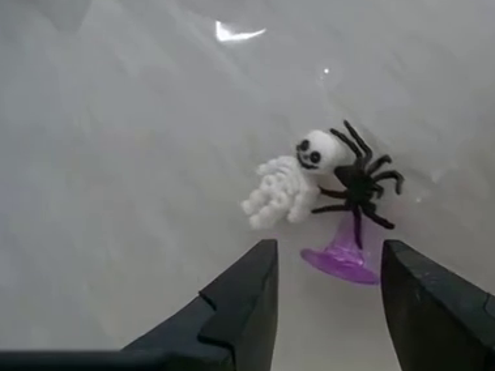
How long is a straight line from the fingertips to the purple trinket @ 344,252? It measures 1.3 centimetres.
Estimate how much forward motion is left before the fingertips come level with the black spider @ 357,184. 1.5 centimetres along the approach axis.
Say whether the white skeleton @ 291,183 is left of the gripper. yes
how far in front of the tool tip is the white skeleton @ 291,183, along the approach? Roughly 1.9 centimetres.
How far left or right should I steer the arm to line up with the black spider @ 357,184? I'd say 0.5 centimetres right.
